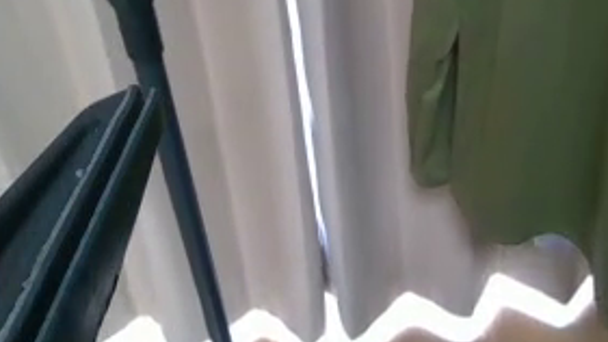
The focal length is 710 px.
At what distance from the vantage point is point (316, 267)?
1.091m

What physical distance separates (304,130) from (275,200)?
0.433 feet

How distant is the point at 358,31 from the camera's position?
82.0cm

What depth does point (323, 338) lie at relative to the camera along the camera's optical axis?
3.880 feet

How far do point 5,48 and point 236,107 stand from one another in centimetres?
27.0

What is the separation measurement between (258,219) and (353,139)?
0.661 feet

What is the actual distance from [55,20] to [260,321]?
621 millimetres

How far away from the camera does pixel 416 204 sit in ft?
3.344

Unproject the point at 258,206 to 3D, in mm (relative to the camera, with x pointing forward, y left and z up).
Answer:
(1014, 64, -50)

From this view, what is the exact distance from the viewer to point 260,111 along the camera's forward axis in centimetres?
89.3

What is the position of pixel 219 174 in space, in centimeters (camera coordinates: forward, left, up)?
(97.1, 11.4, -0.3)

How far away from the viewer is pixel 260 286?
1.145 meters

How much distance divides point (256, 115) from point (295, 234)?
223mm

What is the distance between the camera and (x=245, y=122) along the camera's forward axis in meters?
0.905

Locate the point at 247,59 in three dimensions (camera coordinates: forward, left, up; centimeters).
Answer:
(83.4, 6.6, 13.3)

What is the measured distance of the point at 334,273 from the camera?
3.599ft

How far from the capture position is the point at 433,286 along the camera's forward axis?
114.0 centimetres
